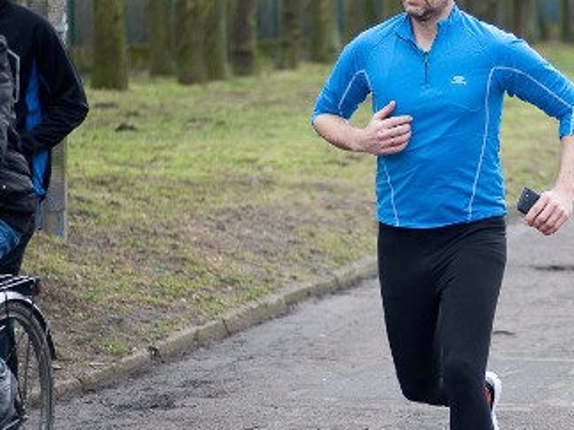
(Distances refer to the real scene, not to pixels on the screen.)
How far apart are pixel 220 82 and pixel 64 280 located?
86.2 feet

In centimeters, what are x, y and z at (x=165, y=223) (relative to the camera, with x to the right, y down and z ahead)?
(-86, 6, 1591)

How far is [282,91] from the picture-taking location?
119 ft

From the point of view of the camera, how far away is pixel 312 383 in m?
10.4

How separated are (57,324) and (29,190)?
431 cm

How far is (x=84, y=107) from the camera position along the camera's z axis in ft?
29.0

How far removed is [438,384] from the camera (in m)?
6.89

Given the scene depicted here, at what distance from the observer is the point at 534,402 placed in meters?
9.69

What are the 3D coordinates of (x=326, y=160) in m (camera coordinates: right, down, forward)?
(0.40, -0.56, 22.45)

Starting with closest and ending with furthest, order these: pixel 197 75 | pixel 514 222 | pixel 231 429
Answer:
pixel 231 429, pixel 514 222, pixel 197 75

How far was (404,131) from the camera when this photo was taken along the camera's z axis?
6681 millimetres

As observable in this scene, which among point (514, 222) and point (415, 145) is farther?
point (514, 222)

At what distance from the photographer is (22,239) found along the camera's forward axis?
7719mm

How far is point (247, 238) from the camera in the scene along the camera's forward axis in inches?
614

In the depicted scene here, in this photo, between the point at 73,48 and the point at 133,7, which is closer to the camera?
the point at 73,48

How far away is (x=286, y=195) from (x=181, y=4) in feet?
65.6

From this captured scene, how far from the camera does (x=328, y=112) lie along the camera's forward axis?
23.0 feet

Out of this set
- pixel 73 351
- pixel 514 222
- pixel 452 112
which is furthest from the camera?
pixel 514 222

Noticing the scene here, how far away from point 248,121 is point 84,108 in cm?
1968

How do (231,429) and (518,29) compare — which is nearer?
(231,429)

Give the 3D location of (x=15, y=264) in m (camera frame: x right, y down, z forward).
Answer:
(-1.00, 0.18, 8.26)

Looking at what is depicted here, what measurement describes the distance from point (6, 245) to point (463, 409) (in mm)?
1601

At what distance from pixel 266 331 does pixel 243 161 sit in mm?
9669
